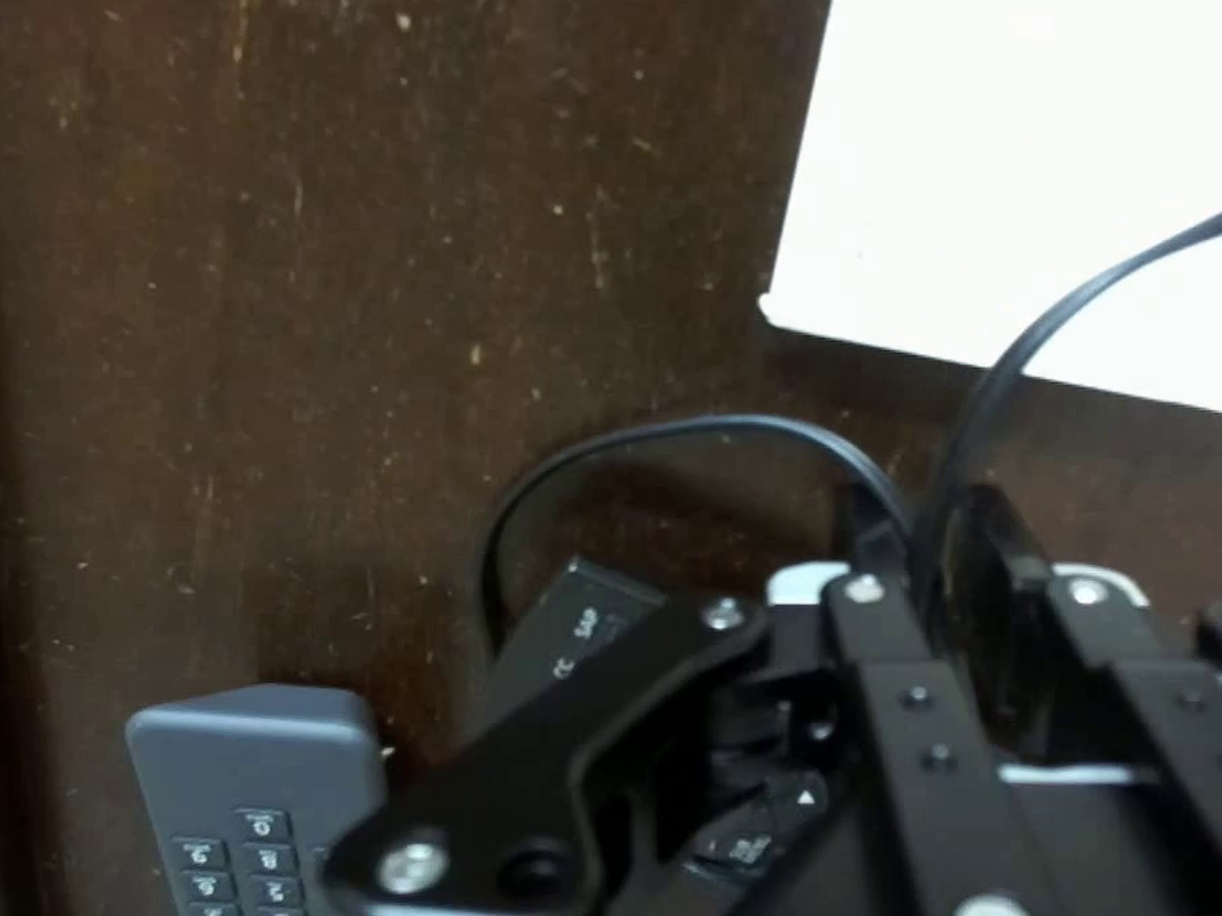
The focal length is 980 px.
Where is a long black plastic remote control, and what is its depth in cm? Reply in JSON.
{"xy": [252, 757], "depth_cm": 18.3}
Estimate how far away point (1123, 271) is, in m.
0.166
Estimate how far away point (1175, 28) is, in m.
0.153
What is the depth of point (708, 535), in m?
0.192
